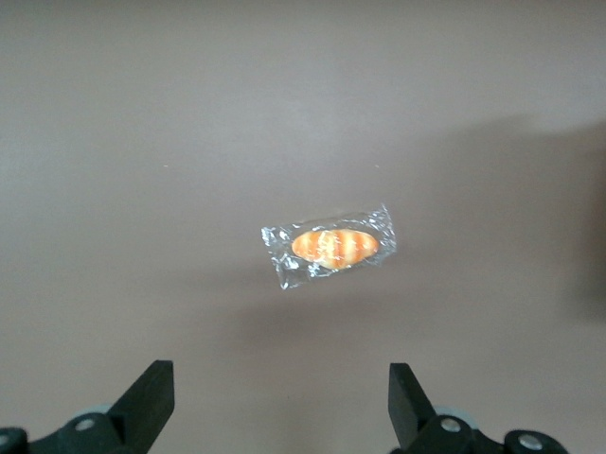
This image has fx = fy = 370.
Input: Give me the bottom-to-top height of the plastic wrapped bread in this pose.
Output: The plastic wrapped bread rises 22mm from the table.
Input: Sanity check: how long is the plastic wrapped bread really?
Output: Lengthwise, the plastic wrapped bread comes in at around 202mm.
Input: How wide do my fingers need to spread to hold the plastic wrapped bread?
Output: For the plastic wrapped bread, the width is 89mm.
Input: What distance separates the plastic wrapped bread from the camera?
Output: The plastic wrapped bread appears at a camera distance of 592mm.
